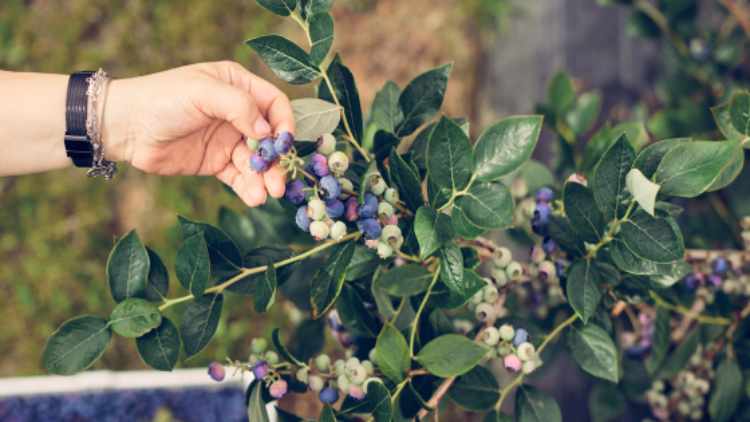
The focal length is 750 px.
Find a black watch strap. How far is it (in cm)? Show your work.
Position in the image: (78, 121)
Opposite edges: (78, 71), (79, 168)
Span in pixels = sqrt((79 - 78)^2 + (168 - 71)^2) = 97 px
Physical span: about 6.6 cm
Distance = focal length * physical span / span in pixels = 750 * 6.6 / 97 = 51.0 cm
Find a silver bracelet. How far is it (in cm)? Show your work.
Position in the image: (97, 125)
Opposite edges: (98, 68), (106, 180)
Span in pixels = sqrt((106 - 98)^2 + (180 - 68)^2) = 112 px
Physical span: about 7.6 cm
Distance = focal length * physical span / span in pixels = 750 * 7.6 / 112 = 50.9 cm
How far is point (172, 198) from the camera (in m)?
0.952
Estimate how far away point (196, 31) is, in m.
0.970
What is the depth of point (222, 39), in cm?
97.0
